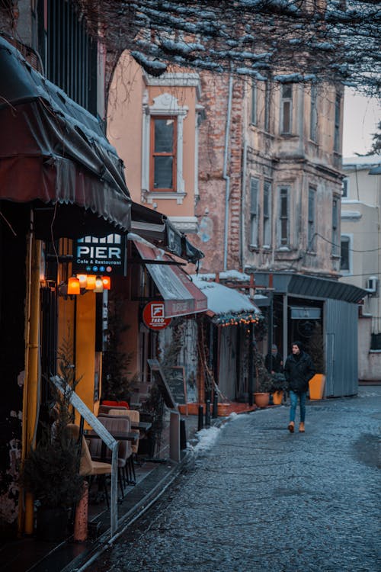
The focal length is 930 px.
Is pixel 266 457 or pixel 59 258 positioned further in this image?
pixel 266 457

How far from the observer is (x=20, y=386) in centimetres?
906

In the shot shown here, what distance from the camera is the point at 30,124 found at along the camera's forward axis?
7230 mm

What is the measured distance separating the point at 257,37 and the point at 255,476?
6350 mm

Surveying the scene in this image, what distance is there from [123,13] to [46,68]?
5.70 ft

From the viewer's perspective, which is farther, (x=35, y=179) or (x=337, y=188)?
(x=337, y=188)

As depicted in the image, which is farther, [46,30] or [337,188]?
[337,188]

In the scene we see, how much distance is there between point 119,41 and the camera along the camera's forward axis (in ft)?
37.5

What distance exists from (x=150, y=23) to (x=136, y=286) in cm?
933

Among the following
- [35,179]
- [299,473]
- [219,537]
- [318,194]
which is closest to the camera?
[35,179]

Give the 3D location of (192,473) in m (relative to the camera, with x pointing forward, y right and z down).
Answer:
(13.84, 0.03, 2.78)

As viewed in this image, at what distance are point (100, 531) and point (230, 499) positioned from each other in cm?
255

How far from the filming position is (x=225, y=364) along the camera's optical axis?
29.7m

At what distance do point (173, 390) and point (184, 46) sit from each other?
859 centimetres

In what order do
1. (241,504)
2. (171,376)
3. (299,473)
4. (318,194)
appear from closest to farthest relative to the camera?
(241,504), (299,473), (171,376), (318,194)

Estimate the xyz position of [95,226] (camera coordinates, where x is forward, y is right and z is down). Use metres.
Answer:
(10.28, -1.05, -0.66)

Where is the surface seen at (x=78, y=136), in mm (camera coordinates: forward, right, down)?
(7941, -952, -1270)

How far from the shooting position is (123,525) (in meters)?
9.83

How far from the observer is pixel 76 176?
304 inches

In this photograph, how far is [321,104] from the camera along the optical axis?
117 feet

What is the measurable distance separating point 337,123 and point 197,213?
991 centimetres

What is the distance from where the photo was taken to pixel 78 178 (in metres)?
7.75

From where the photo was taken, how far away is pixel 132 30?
10.7 metres
